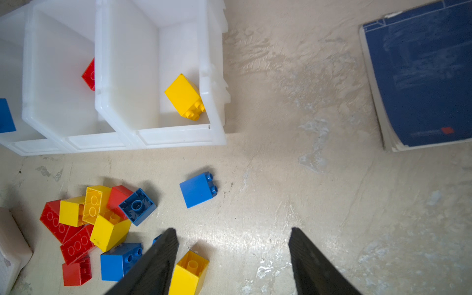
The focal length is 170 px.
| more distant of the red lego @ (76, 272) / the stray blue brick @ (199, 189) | The red lego |
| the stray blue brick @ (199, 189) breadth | 4.1 cm |
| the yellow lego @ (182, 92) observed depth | 19.9 cm |
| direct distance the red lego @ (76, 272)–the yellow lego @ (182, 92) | 31.4 cm |
